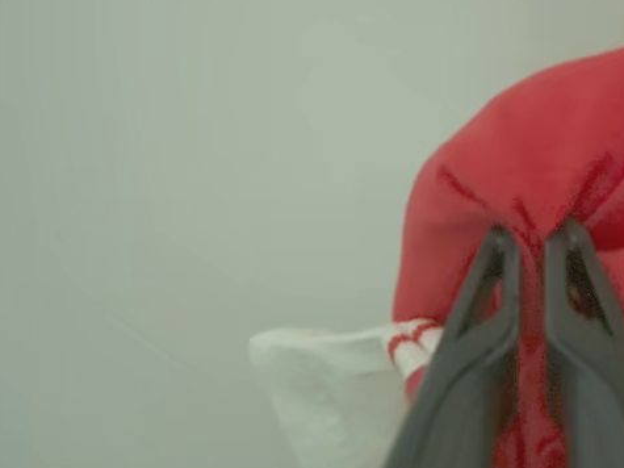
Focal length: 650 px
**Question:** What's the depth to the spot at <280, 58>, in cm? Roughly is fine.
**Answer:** 43 centimetres

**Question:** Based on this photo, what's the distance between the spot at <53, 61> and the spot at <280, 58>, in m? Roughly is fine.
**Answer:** 0.12 metres

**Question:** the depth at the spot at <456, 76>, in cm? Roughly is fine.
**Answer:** 48 centimetres

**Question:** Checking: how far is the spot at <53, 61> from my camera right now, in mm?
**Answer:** 387 millimetres

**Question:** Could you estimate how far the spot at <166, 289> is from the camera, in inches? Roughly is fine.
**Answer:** 17 inches

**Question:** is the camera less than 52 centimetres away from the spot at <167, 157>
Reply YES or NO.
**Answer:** YES

